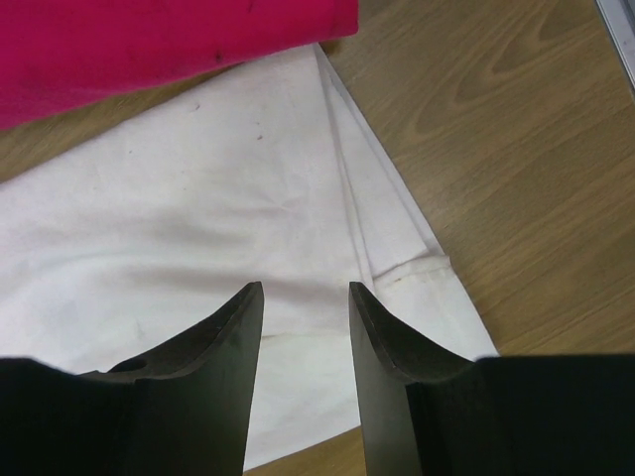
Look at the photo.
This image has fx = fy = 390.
Operator: What's the range from the camera to pixel (185,91) (centimetres)? Digits only.
Robot: 20.4
Operator: Which has the larger distance to the camera, pixel (589,266) or pixel (140,141)?
Robot: pixel (589,266)
Operator: Estimate the camera's range to pixel (457,105). (Unit: centimetres) Digits only.
Robot: 21.2
Operator: Estimate how far pixel (315,182) lies from pixel (132,188) in the physical scene. (Unit: centimetres) Digits only.
Robot: 10.4
Operator: How far away does pixel (44,297) sit from the point where this was shot (centimetres)? Digits only.
Robot: 24.0
Operator: What's the straight distance from pixel (457,105) over to pixel (140,141) (centimetres)? Digits only.
Robot: 17.4
Operator: Would you say pixel (132,188) sits under 9 cm away from the camera?
Robot: no
